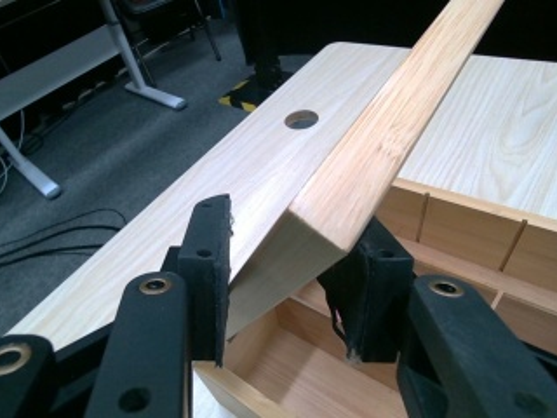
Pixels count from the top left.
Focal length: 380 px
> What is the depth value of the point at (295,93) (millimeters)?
Estimated at 624 millimeters.
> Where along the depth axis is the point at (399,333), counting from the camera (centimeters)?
Somewhere near 8.3 centimeters.
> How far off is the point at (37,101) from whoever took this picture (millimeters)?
About 1935 millimeters from the camera.
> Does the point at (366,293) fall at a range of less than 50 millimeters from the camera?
no
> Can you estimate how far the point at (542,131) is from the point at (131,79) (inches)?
It's about 89.8 inches.
